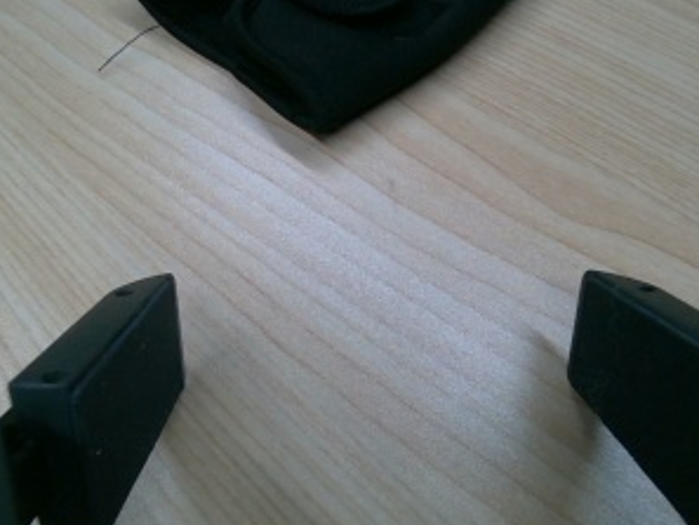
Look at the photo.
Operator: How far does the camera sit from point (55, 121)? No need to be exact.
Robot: Point (55, 121) sits about 5 in away.
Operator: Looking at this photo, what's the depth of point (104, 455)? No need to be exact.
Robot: 2 in from the camera.
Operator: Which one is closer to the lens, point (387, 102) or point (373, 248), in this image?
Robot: Closer: point (373, 248)
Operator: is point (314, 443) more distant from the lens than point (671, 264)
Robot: nope
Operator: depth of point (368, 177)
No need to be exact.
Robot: Its depth is about 5 in.
